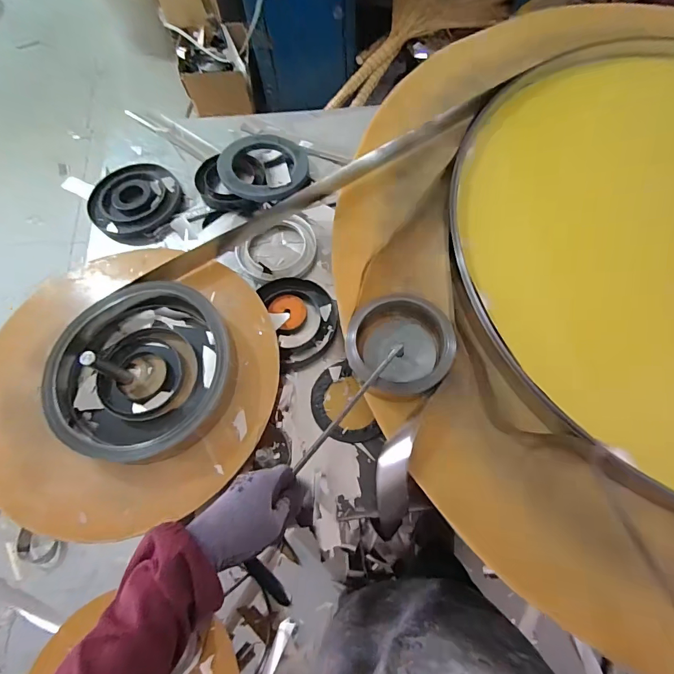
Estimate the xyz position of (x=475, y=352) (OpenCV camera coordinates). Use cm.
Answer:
(19.4, 2.1, 54.3)

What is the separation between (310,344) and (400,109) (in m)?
0.495

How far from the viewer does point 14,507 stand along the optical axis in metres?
0.490

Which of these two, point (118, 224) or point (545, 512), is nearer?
point (545, 512)

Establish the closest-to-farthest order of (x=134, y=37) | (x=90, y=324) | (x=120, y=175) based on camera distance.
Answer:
(x=90, y=324) → (x=120, y=175) → (x=134, y=37)

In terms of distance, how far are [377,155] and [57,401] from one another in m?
0.565

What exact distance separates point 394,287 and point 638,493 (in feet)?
1.346

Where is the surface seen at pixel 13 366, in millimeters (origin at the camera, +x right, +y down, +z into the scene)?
(-422, 39, 553)

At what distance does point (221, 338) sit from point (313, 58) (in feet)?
4.688

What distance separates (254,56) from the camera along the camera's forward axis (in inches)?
58.93

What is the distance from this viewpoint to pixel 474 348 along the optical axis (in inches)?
21.30

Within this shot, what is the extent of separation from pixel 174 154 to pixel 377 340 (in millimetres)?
552

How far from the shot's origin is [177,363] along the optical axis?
55.5cm

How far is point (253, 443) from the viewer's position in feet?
1.699

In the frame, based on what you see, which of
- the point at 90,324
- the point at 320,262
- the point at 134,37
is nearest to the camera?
the point at 90,324

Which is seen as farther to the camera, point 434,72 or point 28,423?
point 434,72

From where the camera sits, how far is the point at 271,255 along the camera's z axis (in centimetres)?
68.3

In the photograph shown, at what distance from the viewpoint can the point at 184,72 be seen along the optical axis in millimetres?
1604

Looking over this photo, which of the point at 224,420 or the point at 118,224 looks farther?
the point at 118,224

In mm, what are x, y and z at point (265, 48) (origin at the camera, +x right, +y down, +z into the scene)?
(-252, -1039, 1449)

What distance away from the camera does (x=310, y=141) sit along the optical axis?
78.2cm

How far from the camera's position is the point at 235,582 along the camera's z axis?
3.741ft

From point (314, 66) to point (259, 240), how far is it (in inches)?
47.30
